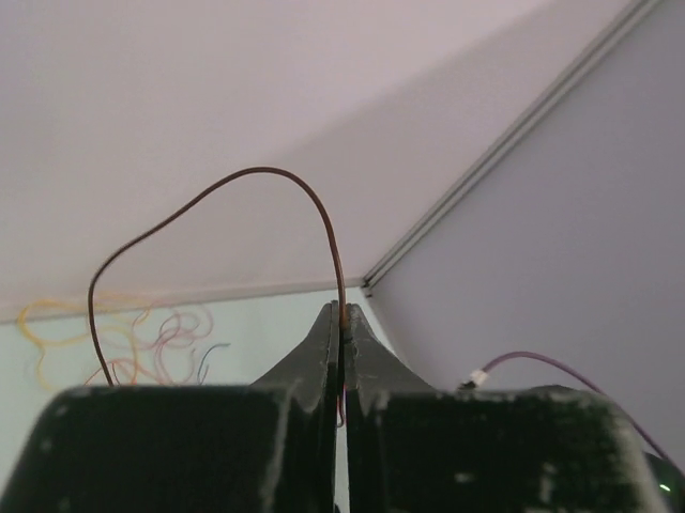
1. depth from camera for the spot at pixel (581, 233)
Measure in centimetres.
Its depth is about 76.5 centimetres.
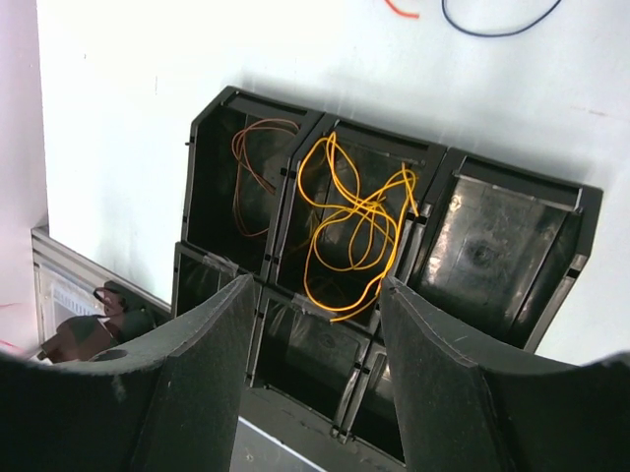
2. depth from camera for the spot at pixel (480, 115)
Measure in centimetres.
Its depth is about 34.1 centimetres.
